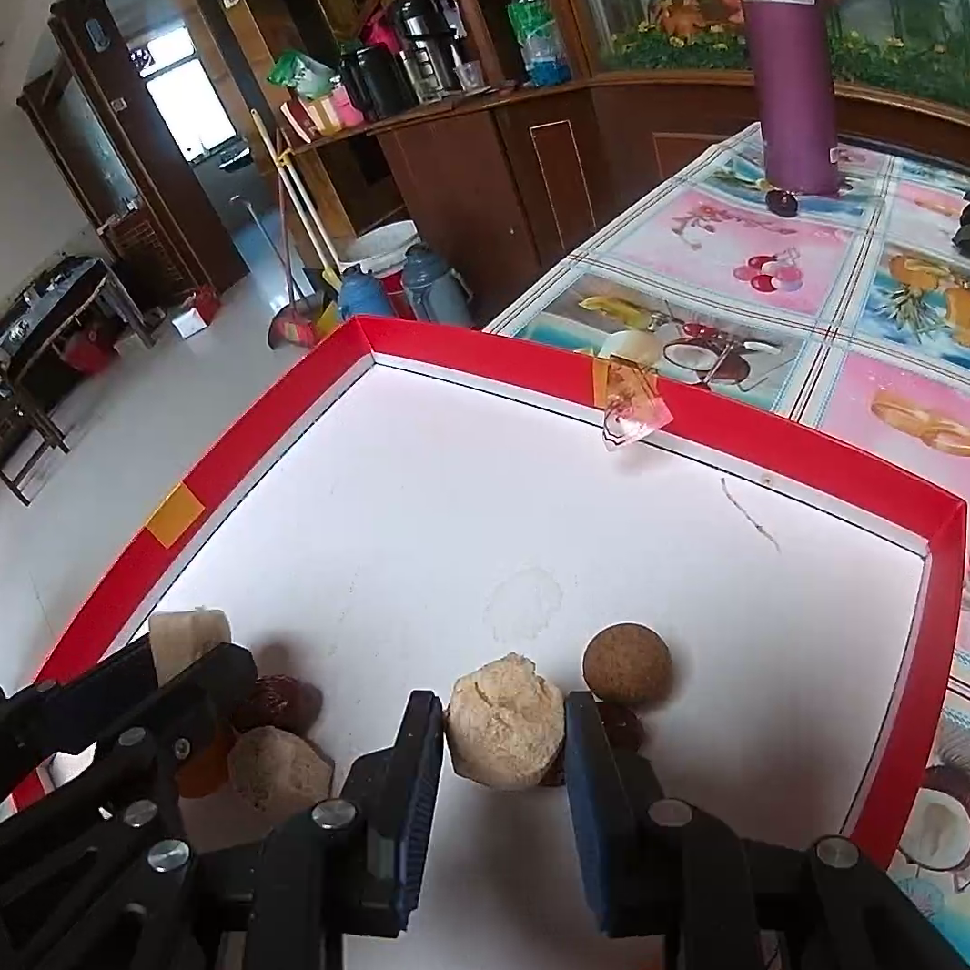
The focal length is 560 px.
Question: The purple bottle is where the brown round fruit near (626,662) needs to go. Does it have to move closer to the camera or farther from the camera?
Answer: farther

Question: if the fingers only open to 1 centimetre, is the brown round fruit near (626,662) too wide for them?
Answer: yes

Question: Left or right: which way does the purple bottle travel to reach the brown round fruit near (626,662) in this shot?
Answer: left

